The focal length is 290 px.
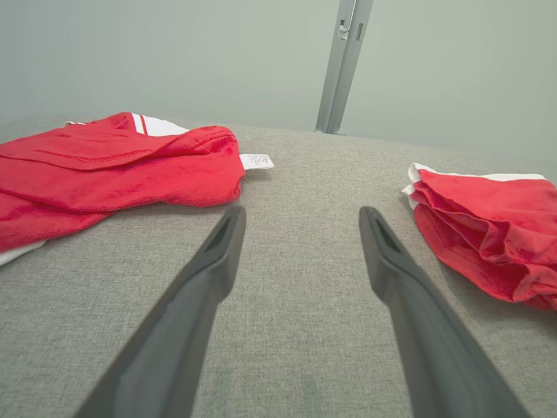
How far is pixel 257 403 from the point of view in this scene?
0.15 m

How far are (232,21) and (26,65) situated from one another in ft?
1.58

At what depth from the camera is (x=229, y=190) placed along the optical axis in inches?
9.49

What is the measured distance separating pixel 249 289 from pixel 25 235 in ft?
0.51

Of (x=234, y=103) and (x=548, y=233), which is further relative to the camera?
(x=234, y=103)

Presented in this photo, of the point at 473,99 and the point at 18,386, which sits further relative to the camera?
the point at 473,99

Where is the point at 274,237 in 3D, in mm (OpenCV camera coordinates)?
(-3, 23, 235)

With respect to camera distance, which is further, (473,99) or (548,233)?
(473,99)

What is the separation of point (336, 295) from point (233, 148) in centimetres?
18.5

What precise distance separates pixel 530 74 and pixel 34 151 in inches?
40.22

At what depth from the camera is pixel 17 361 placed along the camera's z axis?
0.502 feet

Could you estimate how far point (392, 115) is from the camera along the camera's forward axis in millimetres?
754

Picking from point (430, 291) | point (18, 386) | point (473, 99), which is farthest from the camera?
point (473, 99)

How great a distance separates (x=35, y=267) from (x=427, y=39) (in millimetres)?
808

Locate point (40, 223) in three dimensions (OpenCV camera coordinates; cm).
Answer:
(-16.6, 1.0, 19.9)

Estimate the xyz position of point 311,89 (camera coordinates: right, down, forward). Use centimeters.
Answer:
(8.2, -29.7, 69.2)

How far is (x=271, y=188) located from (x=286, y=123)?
50.1 centimetres

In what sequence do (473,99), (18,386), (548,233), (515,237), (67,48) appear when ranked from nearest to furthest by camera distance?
(18,386) → (515,237) → (548,233) → (67,48) → (473,99)

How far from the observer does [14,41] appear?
0.60 metres

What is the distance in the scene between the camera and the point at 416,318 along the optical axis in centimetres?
6.5

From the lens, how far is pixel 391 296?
0.08 meters

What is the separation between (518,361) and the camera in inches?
7.09

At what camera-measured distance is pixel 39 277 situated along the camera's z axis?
18.9 centimetres
